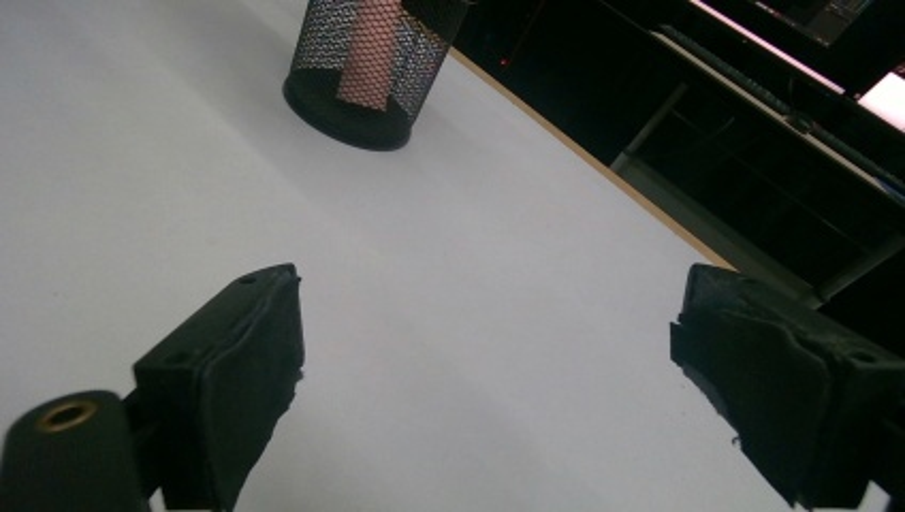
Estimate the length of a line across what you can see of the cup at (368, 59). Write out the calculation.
True size ≈ 7.7 cm
Edge pixels: (300, 39), (434, 80)
Size in pixels = √((434 − 300)² + (80 − 39)²) = 140 px
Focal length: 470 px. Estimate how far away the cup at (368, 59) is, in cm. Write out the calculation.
Depth = focal length × true size ÷ size in pixels = 470 × 7.7 ÷ 140 = 25.9 cm
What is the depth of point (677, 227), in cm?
51.2
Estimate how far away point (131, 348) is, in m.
0.134
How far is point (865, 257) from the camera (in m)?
1.392
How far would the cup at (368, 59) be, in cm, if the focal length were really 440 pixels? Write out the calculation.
Depth = focal length × true size ÷ size in pixels = 440 × 7.7 ÷ 140 = 24.2 cm
